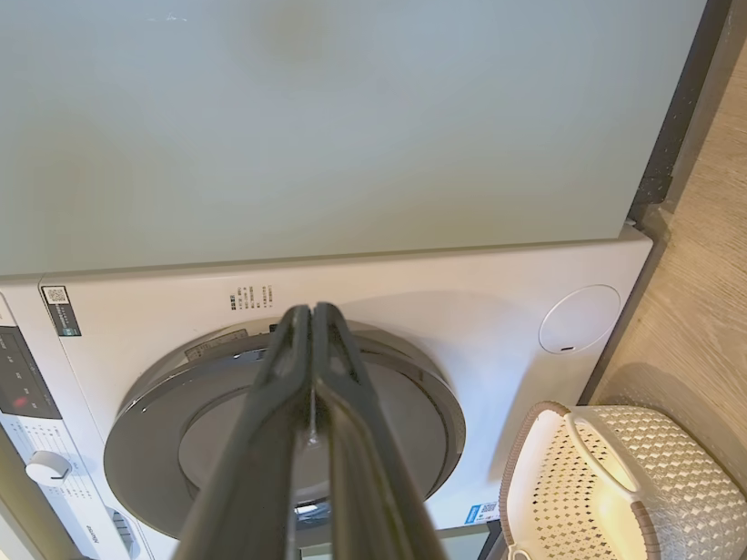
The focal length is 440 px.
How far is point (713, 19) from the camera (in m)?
0.396
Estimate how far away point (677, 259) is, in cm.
51.0
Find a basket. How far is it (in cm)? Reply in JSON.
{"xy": [623, 455], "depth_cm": 44.6}
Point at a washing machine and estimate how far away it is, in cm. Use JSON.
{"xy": [110, 355], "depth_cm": 48.2}
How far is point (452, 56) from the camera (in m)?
0.374
